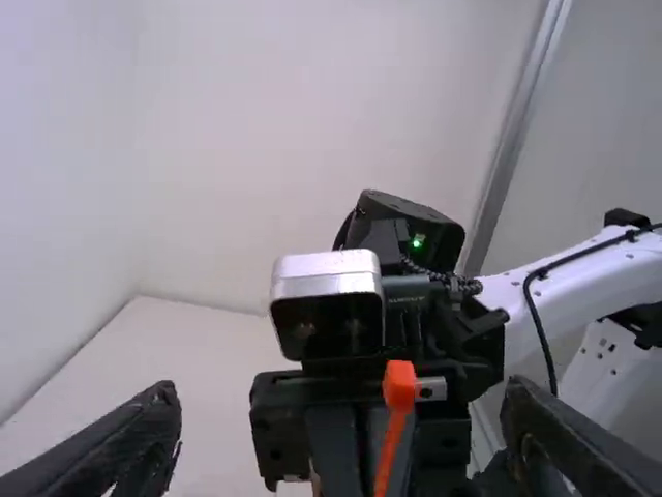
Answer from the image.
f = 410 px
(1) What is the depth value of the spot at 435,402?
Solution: about 19.1 cm
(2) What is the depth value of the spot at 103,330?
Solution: about 84.5 cm
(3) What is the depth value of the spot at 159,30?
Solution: about 79.1 cm
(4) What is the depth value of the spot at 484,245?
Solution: about 95.6 cm
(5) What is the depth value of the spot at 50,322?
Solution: about 69.1 cm
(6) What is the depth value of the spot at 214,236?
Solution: about 94.2 cm
